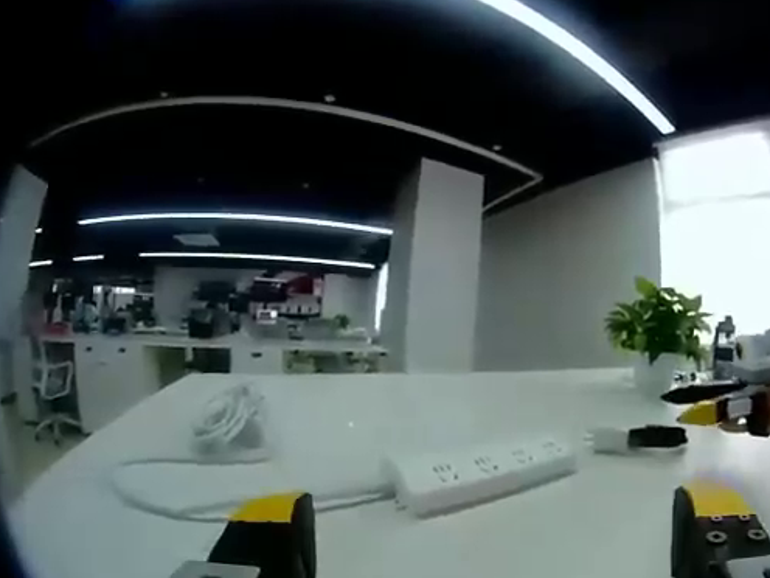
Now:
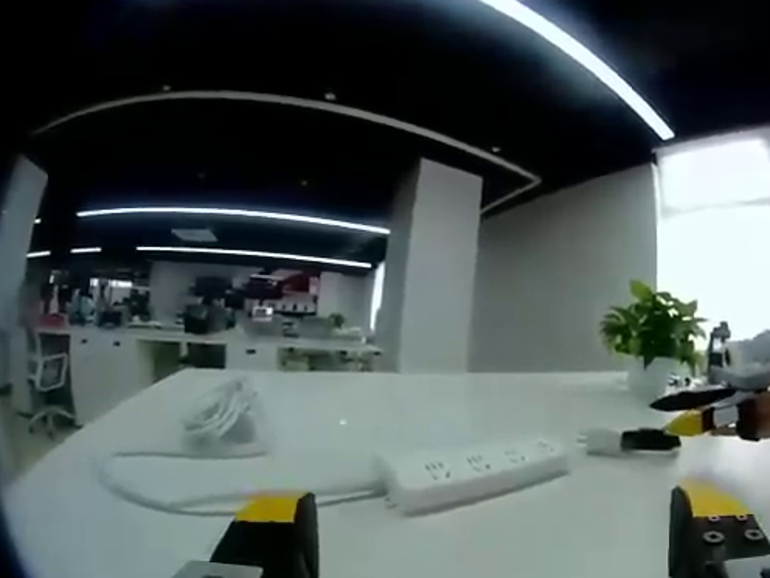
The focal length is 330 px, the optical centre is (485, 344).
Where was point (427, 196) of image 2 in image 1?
[429, 196]
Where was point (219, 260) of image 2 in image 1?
[223, 264]
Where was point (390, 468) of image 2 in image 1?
[398, 470]
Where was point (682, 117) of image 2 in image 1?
[683, 112]
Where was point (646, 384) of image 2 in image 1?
[652, 380]
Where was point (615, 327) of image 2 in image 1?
[620, 323]
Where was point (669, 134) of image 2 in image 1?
[670, 129]
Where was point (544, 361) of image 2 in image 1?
[549, 358]
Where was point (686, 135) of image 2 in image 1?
[687, 130]
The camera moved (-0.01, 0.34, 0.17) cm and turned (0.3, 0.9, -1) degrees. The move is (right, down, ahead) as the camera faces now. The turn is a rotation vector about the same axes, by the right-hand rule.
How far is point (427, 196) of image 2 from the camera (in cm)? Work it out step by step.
Same point in image 1: (429, 196)
Lens distortion: too large to triangulate
Depth ≈ 284.6 cm
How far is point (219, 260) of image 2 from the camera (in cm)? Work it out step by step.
Same point in image 1: (223, 264)
Lens distortion: too large to triangulate
Depth ≈ 361.4 cm
